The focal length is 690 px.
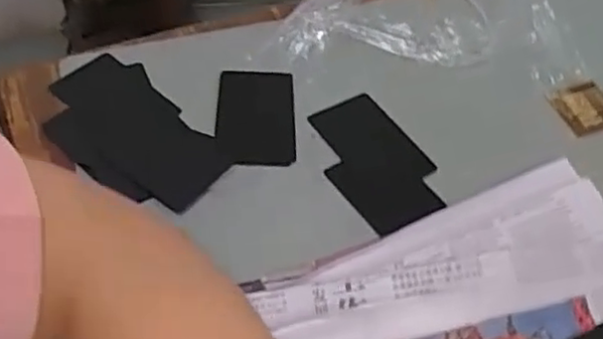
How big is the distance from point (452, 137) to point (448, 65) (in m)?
0.06

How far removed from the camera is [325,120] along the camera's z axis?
490 millimetres

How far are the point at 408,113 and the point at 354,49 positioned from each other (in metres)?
0.07

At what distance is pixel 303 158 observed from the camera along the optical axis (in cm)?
46.5

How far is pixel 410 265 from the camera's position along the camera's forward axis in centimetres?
39.0

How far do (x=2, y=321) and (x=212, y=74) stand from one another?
0.28 meters

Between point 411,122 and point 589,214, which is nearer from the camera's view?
point 589,214

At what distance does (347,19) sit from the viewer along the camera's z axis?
1.741ft

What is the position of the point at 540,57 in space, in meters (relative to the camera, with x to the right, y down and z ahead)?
(0.178, -0.083, 0.514)

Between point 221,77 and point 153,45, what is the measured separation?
55mm

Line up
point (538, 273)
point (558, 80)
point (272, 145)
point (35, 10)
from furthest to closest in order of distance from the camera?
point (35, 10) → point (558, 80) → point (272, 145) → point (538, 273)

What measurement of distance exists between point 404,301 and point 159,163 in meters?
0.18

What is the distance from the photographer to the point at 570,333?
38.2cm

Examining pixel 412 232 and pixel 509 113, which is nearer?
pixel 412 232

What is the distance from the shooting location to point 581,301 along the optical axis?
391mm

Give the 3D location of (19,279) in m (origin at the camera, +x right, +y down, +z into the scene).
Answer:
(-0.102, 0.040, 0.252)

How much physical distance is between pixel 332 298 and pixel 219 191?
0.11 metres

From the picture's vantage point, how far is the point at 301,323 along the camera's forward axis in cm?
35.6

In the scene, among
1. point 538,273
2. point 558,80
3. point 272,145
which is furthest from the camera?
point 558,80

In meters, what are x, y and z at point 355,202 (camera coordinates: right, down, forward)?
(0.035, 0.021, 0.456)

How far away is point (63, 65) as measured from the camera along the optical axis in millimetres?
493

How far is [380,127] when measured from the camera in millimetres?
488

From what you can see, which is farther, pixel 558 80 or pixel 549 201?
pixel 558 80
